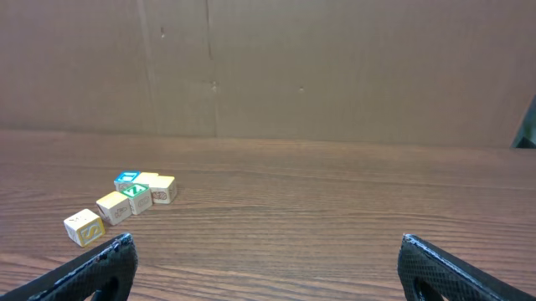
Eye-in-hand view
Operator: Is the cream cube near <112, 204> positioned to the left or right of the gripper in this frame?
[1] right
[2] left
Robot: 2
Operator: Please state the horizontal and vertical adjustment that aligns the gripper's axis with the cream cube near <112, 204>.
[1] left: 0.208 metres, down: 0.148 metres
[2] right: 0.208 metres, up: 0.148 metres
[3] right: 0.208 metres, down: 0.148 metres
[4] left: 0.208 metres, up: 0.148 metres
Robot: 1
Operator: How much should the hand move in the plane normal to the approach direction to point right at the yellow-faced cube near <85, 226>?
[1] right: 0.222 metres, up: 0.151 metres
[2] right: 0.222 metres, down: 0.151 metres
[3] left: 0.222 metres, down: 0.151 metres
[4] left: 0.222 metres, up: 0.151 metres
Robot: 3
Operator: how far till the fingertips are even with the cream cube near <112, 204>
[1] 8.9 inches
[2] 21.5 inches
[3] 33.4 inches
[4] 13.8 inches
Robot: 1
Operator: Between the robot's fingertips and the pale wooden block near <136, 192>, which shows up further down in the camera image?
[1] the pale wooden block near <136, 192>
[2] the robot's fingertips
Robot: 2
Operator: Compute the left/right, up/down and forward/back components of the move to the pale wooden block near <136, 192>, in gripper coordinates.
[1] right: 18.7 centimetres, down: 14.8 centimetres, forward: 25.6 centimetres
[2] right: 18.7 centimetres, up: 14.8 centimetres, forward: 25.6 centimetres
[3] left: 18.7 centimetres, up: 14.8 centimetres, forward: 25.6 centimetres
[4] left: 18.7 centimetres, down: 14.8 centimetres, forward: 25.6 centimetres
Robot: 4
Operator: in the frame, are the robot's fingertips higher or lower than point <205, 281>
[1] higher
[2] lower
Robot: 1
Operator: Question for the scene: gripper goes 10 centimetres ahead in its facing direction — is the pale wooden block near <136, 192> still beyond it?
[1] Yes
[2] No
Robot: 1
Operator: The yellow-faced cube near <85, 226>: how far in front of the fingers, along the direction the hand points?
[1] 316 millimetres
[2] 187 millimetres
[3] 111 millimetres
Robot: 2
